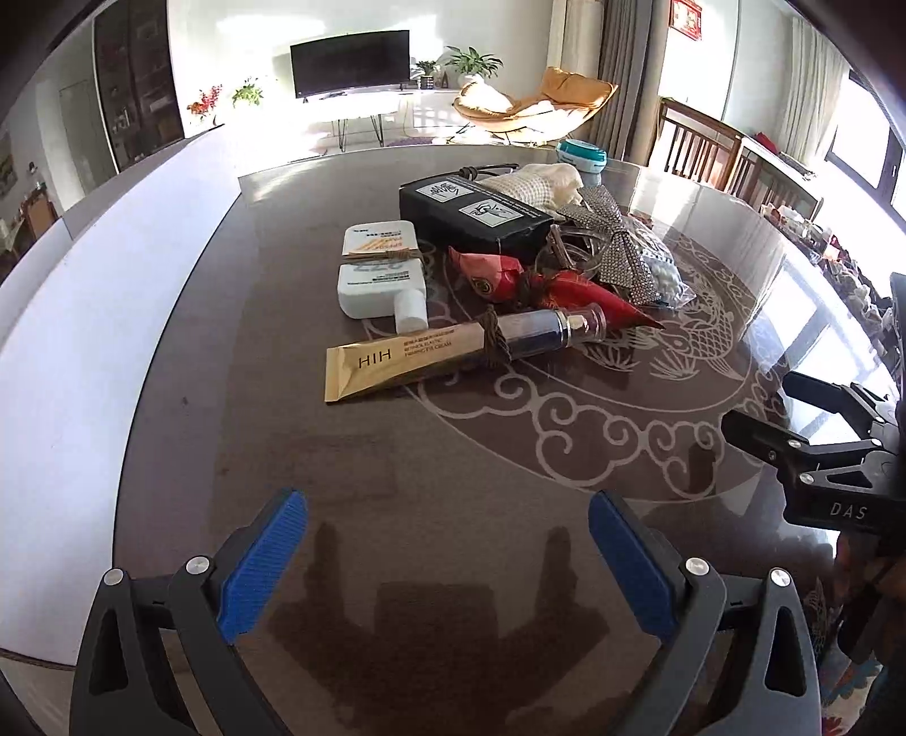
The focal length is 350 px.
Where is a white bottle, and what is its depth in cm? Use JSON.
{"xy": [375, 287], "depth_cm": 17.7}
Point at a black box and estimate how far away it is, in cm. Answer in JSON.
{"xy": [451, 210], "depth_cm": 20.0}
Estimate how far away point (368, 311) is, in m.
0.18
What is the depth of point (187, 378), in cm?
16.2
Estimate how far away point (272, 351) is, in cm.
17.4
